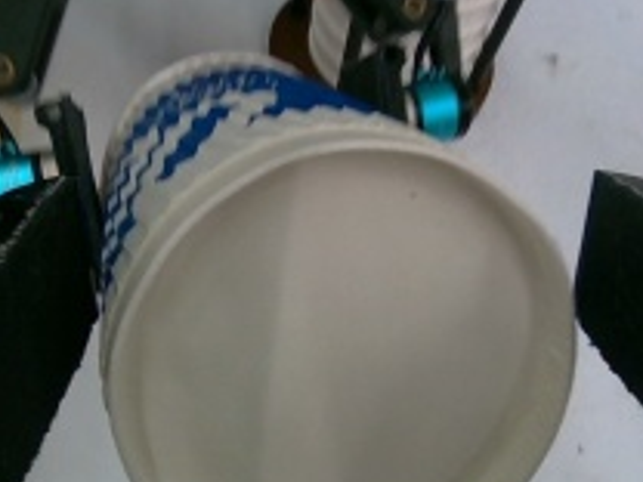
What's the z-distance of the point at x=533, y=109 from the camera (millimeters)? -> 329 millimeters
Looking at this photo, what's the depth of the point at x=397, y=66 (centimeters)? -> 15.4 centimeters
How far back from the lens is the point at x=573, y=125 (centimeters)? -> 32.7 centimeters
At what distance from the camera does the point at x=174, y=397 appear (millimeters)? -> 87 millimeters
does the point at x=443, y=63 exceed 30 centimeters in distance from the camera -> No
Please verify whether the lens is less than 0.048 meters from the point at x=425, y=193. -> No
